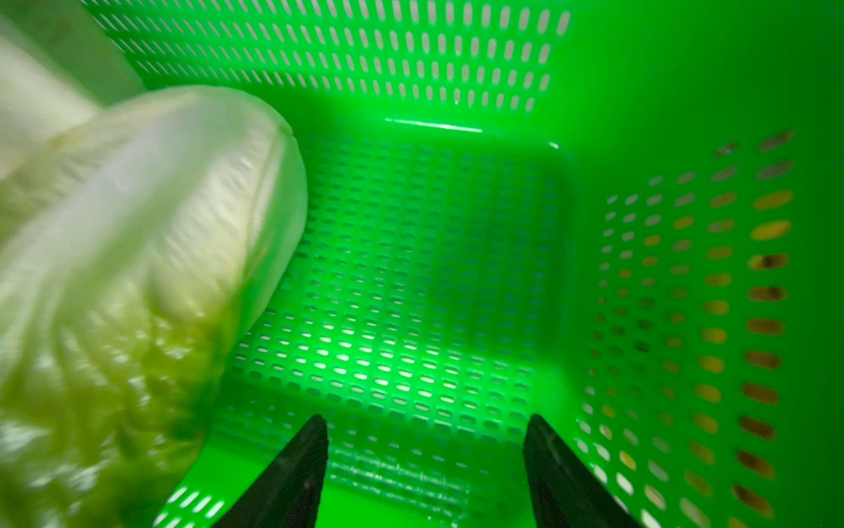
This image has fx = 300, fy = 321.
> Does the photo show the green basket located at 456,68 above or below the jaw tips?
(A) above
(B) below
A
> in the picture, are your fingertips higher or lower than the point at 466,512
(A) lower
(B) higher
B
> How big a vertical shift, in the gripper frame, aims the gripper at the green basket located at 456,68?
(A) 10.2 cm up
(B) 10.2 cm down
A
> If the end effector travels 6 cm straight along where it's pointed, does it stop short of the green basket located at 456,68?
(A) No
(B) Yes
B
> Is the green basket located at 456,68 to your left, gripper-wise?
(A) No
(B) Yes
A
